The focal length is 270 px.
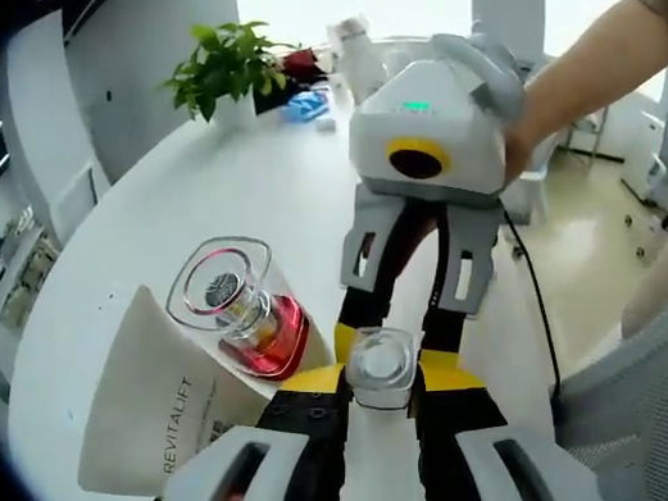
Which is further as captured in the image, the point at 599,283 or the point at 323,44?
the point at 323,44

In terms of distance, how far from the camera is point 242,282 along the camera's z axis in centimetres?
8.7

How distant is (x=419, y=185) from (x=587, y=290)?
1430 millimetres

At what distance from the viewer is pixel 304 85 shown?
887 mm

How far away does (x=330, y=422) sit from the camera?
6.8 cm

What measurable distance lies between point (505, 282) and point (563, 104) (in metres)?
0.18

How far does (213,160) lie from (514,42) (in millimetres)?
2098

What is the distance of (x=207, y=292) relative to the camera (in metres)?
0.08

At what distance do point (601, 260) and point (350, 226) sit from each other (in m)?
1.57

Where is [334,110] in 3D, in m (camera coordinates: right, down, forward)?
(-0.010, -0.389, 0.689)

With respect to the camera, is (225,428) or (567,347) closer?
(225,428)

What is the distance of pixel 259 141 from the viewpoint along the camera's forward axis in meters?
0.62

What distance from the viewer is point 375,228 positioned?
0.15 metres

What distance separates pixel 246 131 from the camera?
712mm

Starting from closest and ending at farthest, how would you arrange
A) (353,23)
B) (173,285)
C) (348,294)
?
(348,294) → (173,285) → (353,23)

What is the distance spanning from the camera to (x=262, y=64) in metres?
0.62

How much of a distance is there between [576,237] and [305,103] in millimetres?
1556

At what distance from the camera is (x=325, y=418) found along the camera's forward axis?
0.228 feet

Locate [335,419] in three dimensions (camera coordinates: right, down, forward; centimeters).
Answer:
(-0.1, 5.0, 6.9)

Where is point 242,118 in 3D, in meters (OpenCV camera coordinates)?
(-0.281, -0.386, 0.708)

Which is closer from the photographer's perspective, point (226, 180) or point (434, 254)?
point (434, 254)

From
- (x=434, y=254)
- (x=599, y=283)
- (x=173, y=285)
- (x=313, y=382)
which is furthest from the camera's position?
(x=599, y=283)

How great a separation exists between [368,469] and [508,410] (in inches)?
4.70
